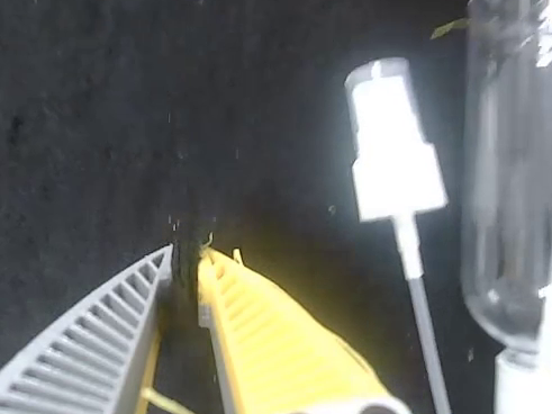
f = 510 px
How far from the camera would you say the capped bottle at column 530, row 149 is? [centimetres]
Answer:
13.4 cm from the camera.
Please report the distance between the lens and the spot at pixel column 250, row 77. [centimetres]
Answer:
I'd say 15.3 cm.
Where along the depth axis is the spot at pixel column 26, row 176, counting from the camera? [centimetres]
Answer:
14.2 cm.
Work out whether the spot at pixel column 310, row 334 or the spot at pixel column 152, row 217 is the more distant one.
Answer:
The farther one is the spot at pixel column 152, row 217.
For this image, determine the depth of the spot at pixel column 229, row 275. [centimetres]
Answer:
Depth: 11.7 cm.
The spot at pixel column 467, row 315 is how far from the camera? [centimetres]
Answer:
About 15.6 cm.
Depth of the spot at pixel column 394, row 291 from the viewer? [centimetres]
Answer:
15.4 cm or so.
